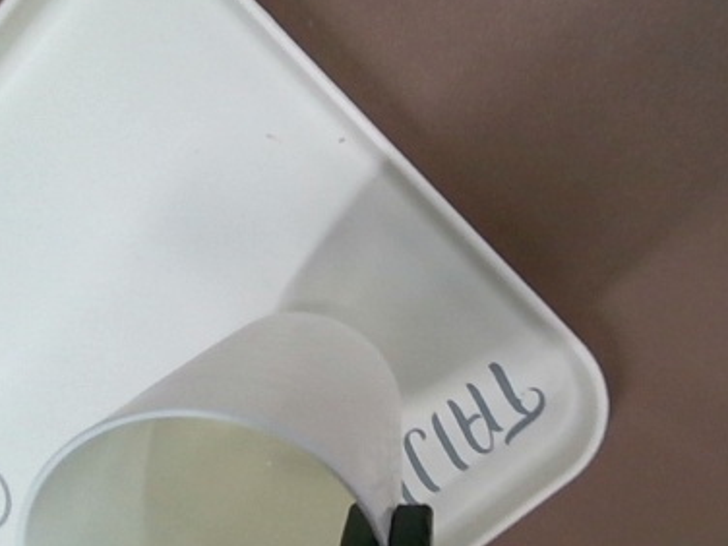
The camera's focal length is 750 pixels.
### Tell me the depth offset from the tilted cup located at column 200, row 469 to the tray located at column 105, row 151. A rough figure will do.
About 0.03 m.

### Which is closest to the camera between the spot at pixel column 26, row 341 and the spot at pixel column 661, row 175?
The spot at pixel column 661, row 175.

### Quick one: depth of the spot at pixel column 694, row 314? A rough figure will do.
About 0.22 m.

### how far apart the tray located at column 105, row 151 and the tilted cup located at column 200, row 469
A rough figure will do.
About 0.10 m.

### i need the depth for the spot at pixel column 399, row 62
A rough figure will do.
About 0.22 m.

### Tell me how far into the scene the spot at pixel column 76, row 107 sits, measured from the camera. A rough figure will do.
About 0.23 m.

